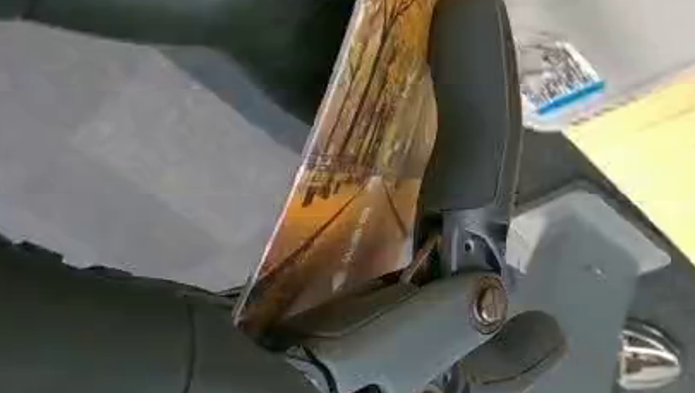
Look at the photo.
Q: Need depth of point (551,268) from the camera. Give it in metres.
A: 1.385 metres.
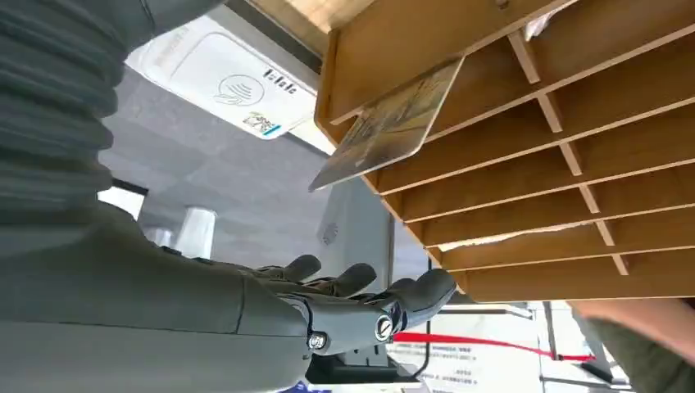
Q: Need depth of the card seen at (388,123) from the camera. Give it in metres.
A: 0.141 metres.
